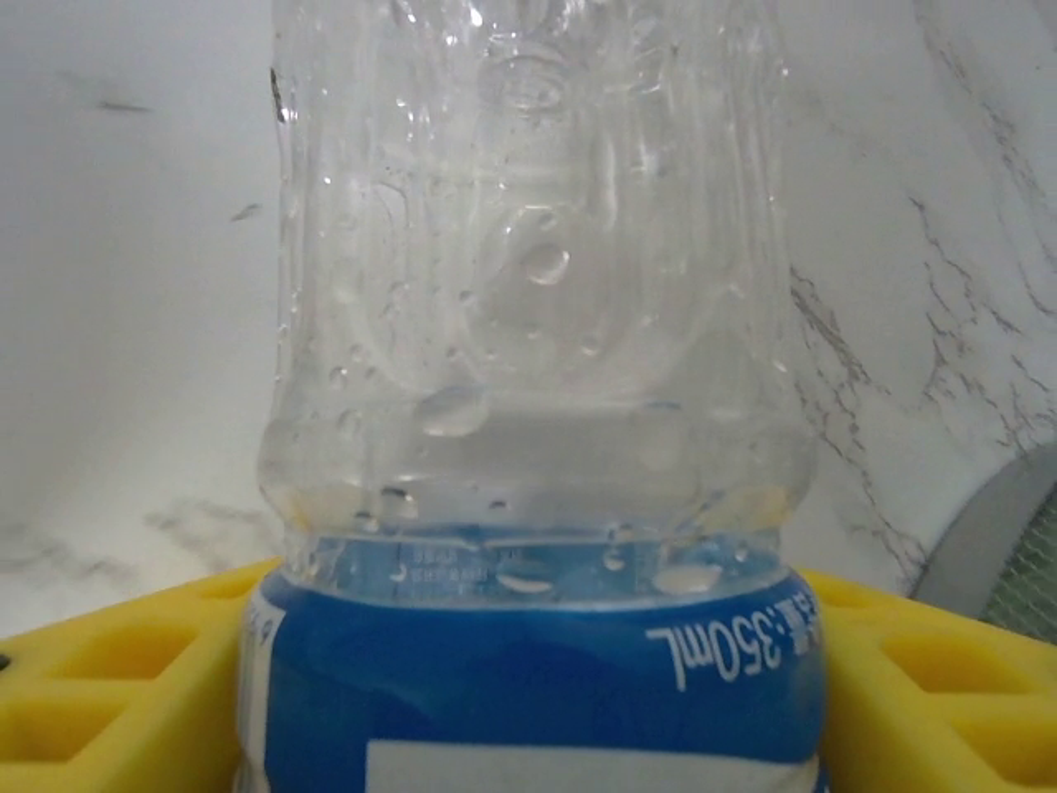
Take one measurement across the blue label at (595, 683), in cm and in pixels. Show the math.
True span ≈ 6.0 cm
Edges: (241, 683), (823, 683)
Span in the image = 823 - 241 = 582 px
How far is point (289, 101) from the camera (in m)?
0.11
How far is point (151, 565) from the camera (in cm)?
9.7
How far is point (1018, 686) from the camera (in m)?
0.06
